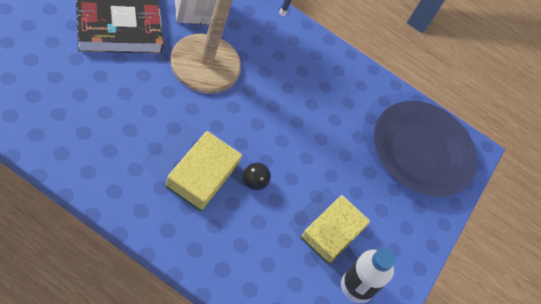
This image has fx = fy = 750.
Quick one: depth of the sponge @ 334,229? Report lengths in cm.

112 cm.

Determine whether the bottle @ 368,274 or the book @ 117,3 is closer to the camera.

The bottle.

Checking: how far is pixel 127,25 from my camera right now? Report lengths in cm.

122 cm.

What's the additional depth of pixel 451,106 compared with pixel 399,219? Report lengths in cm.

127 cm.

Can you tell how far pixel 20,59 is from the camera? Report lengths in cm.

117 cm.

